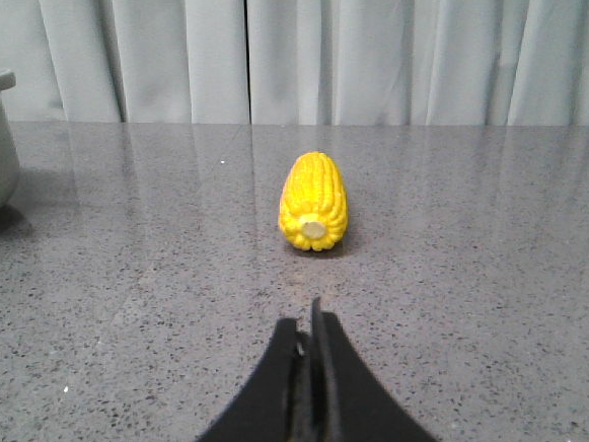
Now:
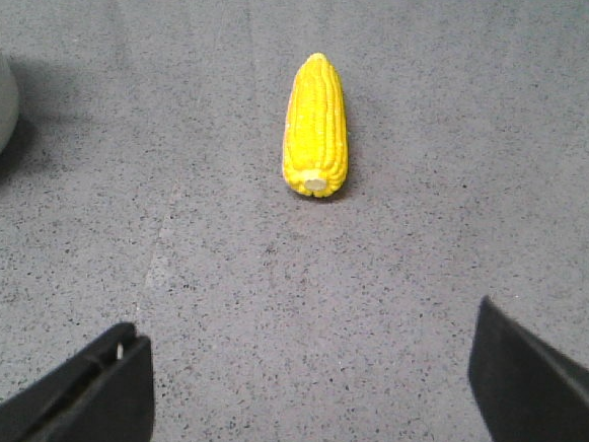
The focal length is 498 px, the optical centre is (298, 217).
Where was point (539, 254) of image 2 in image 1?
[572, 297]
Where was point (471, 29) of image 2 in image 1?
[460, 153]
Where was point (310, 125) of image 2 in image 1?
[308, 182]
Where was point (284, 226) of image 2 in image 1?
[279, 275]
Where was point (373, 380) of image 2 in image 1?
hidden
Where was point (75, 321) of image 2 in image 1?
[20, 353]
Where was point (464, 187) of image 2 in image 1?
[475, 247]
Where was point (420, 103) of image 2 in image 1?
[418, 194]
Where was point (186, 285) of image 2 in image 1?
[161, 322]
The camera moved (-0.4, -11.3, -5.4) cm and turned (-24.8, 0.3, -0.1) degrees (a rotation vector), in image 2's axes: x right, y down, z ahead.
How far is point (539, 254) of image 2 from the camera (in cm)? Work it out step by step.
Same point in image 1: (572, 297)
Lens distortion: small
Corrected for the turn = (572, 297) rotated by (24.8, -0.3, 0.1) degrees = (575, 78)
Disparity in y = 78 - 254 = -176 px
Pixels from centre = 78 - 217 = -139 px
Depth = (focal length · move down - pixels from centre · move ahead) / disparity = (498 · (-11.3) - (-139) · (-5.4)) / (-176) = (-5627.4 - 750.6) / (-176) = -6378 / (-176) = 36.2 cm
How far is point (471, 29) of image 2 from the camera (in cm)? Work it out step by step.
Same point in image 1: (460, 153)
Lens distortion: small
Corrected for the turn = (460, 153) rotated by (24.8, -0.3, 0.1) degrees = (485, -95)
Disparity in y = -95 - 29 = -124 px
Pixels from centre = -95 - 217 = -312 px
Depth = (focal length · move down - pixels from centre · move ahead) / disparity = (498 · (-11.3) - (-312) · (-5.4)) / (-124) = (-5627.4 - 1684.8) / (-124) = -7312.2 / (-124) = 59.0 cm
